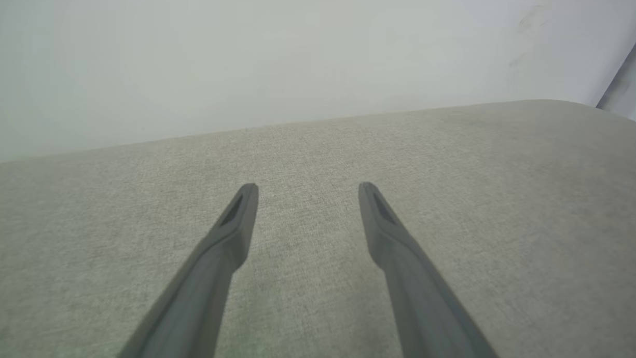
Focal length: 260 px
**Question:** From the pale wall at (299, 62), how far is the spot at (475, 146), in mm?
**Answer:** 333 mm

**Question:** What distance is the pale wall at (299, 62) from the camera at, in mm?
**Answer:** 457 mm

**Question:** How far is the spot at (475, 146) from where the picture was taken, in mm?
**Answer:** 260 mm

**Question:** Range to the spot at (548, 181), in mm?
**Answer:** 211 mm

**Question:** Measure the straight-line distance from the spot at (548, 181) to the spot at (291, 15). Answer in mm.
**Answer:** 418 mm

